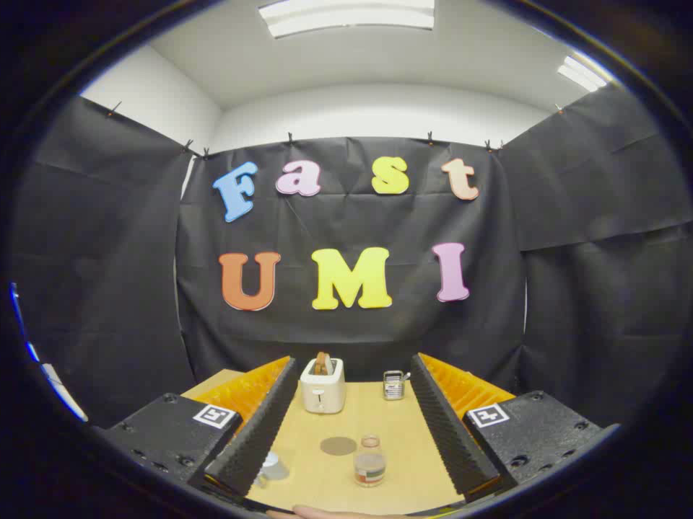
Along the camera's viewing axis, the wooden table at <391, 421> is 540 mm out.
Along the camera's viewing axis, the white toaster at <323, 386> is 593 mm out.
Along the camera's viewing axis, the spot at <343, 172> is 1124 mm out.
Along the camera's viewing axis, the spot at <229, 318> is 992 mm out.
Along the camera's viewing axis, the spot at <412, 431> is 472 mm out.
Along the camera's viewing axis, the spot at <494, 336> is 912 mm out.
